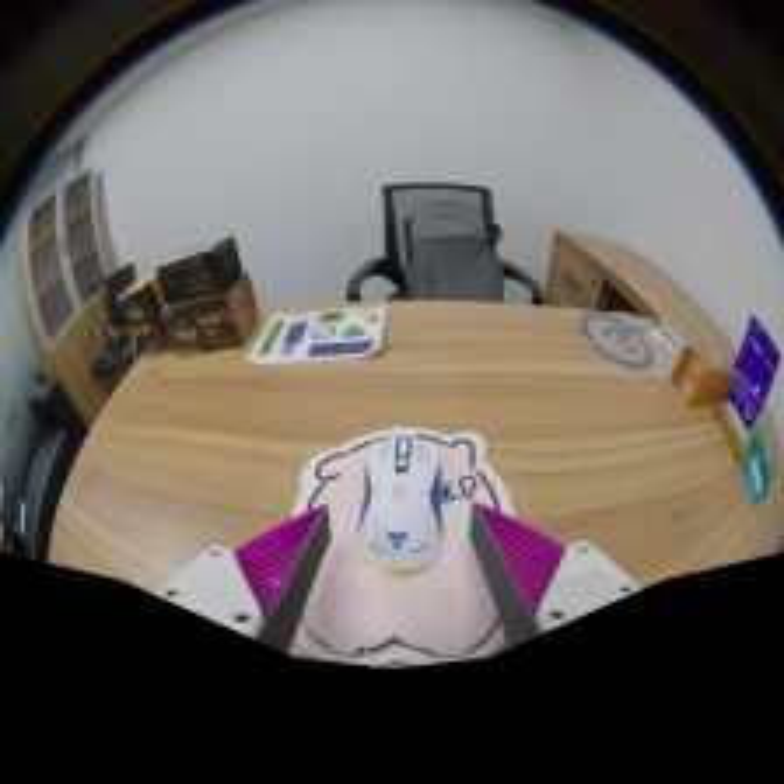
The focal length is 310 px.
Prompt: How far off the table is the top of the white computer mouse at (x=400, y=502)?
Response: The top of the white computer mouse at (x=400, y=502) is 4.2cm above the table.

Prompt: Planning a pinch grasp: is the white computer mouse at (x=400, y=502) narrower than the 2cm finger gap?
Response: No.

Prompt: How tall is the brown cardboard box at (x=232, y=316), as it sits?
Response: As it sits, the brown cardboard box at (x=232, y=316) is 9.1cm tall.

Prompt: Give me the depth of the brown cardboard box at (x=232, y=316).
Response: From the lens, the brown cardboard box at (x=232, y=316) is about 41.8cm away.

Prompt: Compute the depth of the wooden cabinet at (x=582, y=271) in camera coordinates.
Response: The wooden cabinet at (x=582, y=271) sits 84.8cm from the camera.

